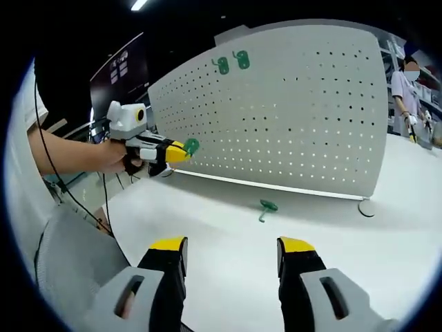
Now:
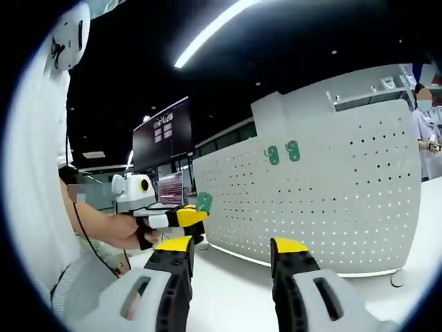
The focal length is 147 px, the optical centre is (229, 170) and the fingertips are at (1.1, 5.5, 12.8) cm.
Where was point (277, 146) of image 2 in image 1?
[226, 57]
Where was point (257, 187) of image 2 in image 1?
[208, 99]
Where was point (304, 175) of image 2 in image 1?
[255, 83]
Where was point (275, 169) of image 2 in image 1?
[225, 79]
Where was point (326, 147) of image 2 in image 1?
[277, 57]
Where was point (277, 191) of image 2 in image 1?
[228, 100]
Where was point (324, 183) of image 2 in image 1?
[275, 94]
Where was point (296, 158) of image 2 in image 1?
[246, 65]
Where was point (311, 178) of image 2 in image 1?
[263, 86]
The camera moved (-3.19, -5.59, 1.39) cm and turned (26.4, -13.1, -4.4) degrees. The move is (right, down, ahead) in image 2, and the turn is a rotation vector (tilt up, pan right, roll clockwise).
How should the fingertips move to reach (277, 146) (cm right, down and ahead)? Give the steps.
Same point in image 1: (226, 57)
Lens distortion: too large to triangulate
Depth by eye ≈ 32.1 cm
Right of the camera ≈ 11.0 cm
Down from the camera ≈ -5.3 cm
Offset = (right, down, depth) - fingertips = (11.0, -5.3, 32.1) - (1.1, 5.5, 12.8) = (9.9, -10.8, 19.3) cm
Is that point where the fingertips would close? no
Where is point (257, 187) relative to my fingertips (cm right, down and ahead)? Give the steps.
Same point in image 1: (208, 99)
Lens distortion: too large to triangulate
Depth by eye ≈ 37.3 cm
Right of the camera ≈ 7.2 cm
Down from the camera ≈ 4.6 cm
Offset = (right, down, depth) - fingertips = (7.2, 4.6, 37.3) - (1.1, 5.5, 12.8) = (6.1, -0.9, 24.5) cm
Is that point where the fingertips would close? no
